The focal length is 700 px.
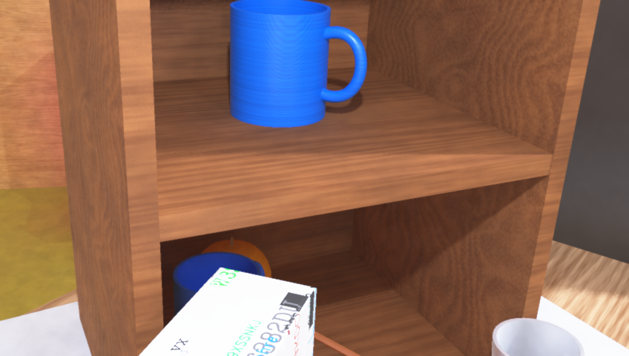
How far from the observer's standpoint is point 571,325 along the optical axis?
78.5cm

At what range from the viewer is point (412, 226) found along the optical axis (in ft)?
2.46

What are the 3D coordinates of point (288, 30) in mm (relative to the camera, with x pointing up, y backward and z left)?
(116, -553, 21)

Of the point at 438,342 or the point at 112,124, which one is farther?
the point at 438,342

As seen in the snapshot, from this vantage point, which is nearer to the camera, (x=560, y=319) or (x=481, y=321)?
(x=481, y=321)

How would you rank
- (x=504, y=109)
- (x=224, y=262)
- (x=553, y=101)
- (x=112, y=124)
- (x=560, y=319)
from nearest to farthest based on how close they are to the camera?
1. (x=112, y=124)
2. (x=553, y=101)
3. (x=504, y=109)
4. (x=224, y=262)
5. (x=560, y=319)

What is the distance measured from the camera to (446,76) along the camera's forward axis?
0.66 m

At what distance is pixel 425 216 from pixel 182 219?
0.36 meters

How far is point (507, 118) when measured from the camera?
59.5cm

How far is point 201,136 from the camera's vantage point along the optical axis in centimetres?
55.3

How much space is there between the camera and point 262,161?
0.51m

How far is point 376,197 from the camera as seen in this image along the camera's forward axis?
1.607ft

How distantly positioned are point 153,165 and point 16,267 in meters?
2.21

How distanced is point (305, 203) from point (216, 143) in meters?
0.11

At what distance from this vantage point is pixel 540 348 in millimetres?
593

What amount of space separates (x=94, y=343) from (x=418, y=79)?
15.90 inches

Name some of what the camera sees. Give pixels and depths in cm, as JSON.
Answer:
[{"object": "mug", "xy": [285, 61], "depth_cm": 56.2}]

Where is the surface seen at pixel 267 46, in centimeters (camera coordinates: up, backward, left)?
(10.4, -55.8, 3.7)
